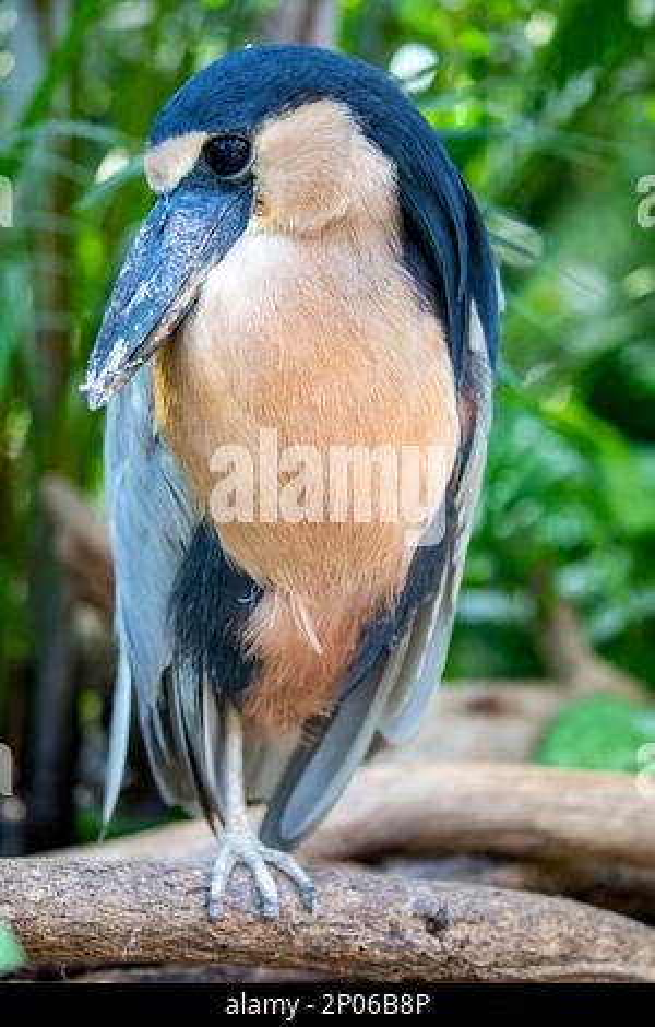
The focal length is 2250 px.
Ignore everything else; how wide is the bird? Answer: 14.7 cm.
